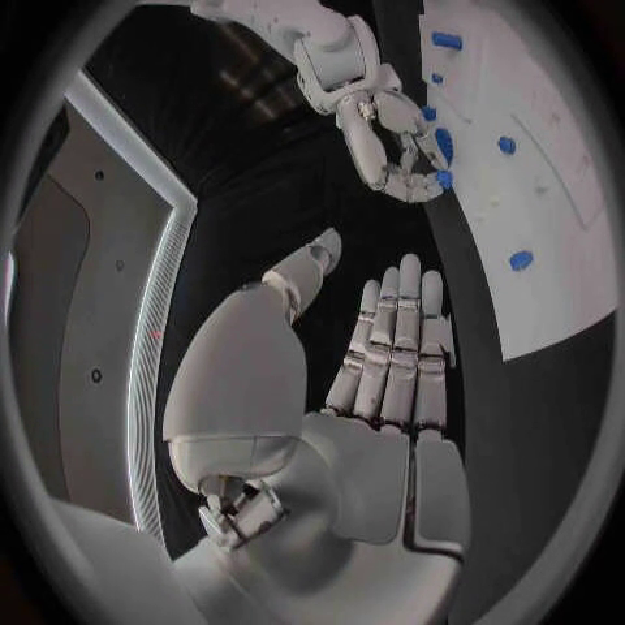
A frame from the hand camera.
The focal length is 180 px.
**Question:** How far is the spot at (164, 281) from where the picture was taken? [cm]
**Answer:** 114.3 centimetres.

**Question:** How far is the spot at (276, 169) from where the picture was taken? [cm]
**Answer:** 114.9 centimetres.

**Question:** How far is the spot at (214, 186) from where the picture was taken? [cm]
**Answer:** 147.1 centimetres.

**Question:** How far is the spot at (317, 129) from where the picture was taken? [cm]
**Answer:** 112.8 centimetres.

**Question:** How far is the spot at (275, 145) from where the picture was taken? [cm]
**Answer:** 121.5 centimetres.

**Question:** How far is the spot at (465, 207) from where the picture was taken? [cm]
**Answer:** 20.1 centimetres.

